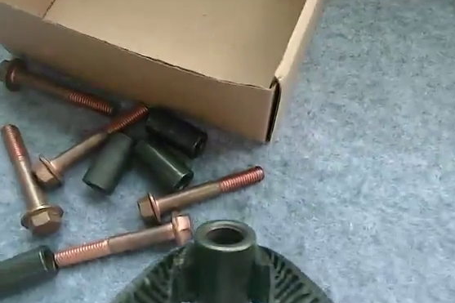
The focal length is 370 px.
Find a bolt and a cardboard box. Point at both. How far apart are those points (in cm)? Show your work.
Bolt: at (151, 207), depth ≈ 20.3 cm
Cardboard box: at (211, 55), depth ≈ 25.4 cm
Offset in the image plane ≈ 10.4 cm
Depth offset = 25.4 - 20.3 = 5.1 cm
Distance = sqrt(offset in the image plane^2 + depth offset^2) = sqrt(10.4^2 + 5.1^2) = 11.6 cm
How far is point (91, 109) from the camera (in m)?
0.23
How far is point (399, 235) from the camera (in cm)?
22.1
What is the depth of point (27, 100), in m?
0.24
